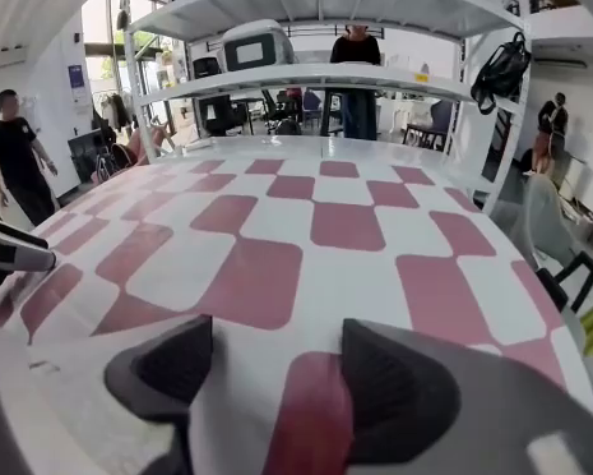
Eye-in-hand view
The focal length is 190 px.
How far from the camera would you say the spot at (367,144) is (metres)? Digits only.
1.157
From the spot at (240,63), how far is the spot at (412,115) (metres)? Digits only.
3.498
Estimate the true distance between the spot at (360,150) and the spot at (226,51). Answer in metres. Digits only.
0.865
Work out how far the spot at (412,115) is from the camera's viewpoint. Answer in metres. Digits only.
2.847
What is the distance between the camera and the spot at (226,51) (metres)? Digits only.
0.616
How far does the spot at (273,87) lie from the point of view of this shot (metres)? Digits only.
1.043
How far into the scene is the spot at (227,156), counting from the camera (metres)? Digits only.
0.892
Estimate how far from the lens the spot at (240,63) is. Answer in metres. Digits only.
0.653
